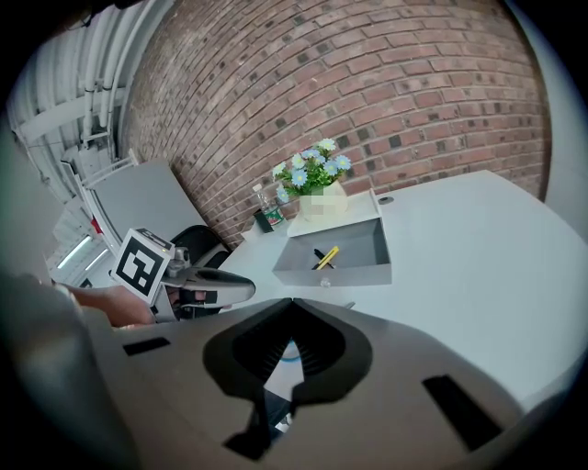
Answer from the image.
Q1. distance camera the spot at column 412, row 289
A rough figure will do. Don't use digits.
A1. seven inches

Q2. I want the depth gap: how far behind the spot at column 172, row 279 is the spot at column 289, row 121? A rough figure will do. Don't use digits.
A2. thirteen inches

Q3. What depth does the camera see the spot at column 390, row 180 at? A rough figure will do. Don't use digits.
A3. eighteen inches

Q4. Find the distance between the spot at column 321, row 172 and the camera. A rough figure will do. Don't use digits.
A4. eleven inches

